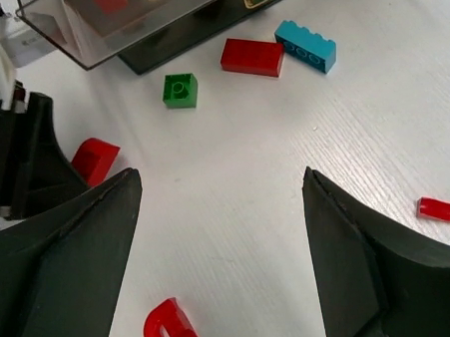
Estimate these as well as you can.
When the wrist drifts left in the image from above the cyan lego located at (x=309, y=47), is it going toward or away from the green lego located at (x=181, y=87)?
toward
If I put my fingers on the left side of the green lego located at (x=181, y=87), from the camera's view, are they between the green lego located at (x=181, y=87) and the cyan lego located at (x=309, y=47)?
no
